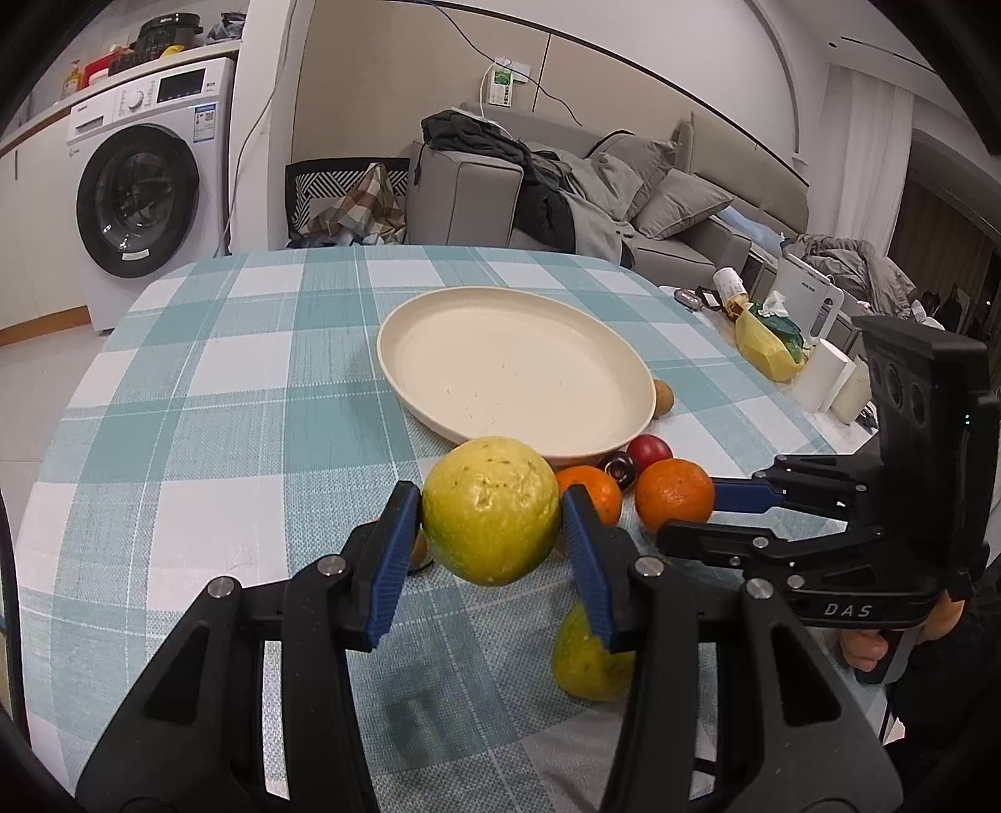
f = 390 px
If this photo were mirrored left-to-right, would the yellow-green round fruit seen at 492,495 appear on the left or right of the orange seen at 672,489? Right
If I tell a helper to swap the red fruit seen at 644,449 with the yellow-green round fruit seen at 492,495, in which direction would they carry the red fruit seen at 644,449 across the image, left or right? Left
Would a depth camera at this viewpoint give the yellow-green round fruit seen at 492,495 a greater depth reading than the red fruit seen at 644,449? No
With one ping from a sonar on the camera, would it pick up the echo off the yellow-green round fruit seen at 492,495 after the one off the orange seen at 672,489? No
